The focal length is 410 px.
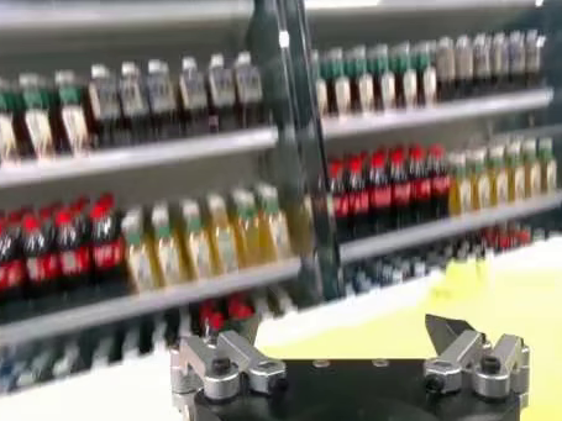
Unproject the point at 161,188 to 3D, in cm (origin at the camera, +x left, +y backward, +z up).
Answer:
(29.4, -104.5, 5.4)

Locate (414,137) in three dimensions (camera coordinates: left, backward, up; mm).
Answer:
(-404, -1206, 219)

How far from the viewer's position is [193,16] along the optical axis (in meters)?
0.883

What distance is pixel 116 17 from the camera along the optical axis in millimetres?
836

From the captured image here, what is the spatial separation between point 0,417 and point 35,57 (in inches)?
30.60

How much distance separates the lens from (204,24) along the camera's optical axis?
36.28 inches

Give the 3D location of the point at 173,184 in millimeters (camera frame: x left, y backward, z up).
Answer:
(266, -1053, 64)

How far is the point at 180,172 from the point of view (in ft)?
3.473

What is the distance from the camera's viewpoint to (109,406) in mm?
408

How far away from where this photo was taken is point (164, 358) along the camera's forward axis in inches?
18.67

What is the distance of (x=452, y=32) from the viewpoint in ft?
3.859

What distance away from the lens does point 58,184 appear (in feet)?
3.173

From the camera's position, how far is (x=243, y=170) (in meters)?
1.093
